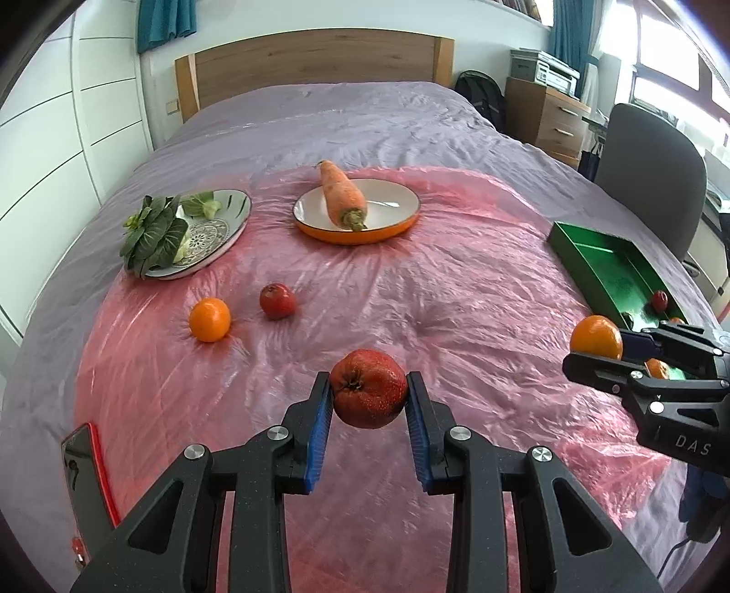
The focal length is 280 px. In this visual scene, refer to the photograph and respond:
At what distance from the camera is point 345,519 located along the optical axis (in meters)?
0.131

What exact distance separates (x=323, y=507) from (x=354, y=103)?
119.8cm

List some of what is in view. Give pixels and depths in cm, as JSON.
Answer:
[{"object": "mauve bedcover", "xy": [320, 119], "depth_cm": 76.7}, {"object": "orange carrot", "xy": [342, 192], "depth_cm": 31.7}, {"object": "apple", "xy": [368, 388], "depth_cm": 10.1}]

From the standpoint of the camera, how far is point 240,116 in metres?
0.853

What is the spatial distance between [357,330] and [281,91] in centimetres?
125.8

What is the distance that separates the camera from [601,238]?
334mm

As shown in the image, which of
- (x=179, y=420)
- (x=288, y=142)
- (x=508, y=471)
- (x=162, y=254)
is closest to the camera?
(x=508, y=471)

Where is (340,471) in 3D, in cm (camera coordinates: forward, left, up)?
(15.3, 1.6, -10.2)

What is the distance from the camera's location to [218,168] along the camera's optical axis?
19.56 inches

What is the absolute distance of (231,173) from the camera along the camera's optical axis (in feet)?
1.512

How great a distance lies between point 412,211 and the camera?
0.346 meters

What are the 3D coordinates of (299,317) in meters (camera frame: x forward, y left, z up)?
(0.244, 0.059, -0.008)

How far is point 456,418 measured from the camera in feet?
0.575

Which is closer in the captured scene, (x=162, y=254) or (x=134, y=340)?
(x=134, y=340)

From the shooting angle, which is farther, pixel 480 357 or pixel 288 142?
pixel 288 142

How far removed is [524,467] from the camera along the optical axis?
63 mm

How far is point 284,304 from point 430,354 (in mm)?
129

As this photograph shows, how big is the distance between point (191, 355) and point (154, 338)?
2.18 inches
